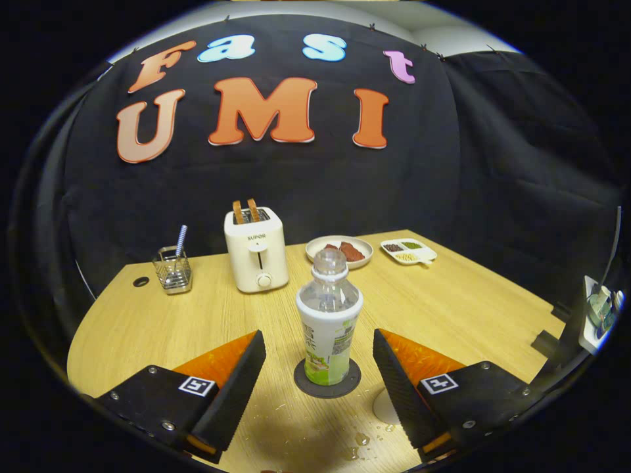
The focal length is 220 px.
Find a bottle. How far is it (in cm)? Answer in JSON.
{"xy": [328, 322], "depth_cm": 15.7}
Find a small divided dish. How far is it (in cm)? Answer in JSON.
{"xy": [408, 252], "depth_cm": 60.9}
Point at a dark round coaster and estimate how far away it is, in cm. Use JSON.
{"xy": [328, 391], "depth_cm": 22.1}
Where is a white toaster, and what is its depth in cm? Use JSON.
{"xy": [256, 252], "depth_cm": 39.6}
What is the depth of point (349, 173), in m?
0.716
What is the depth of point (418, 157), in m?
0.797
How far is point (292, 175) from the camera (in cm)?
64.5
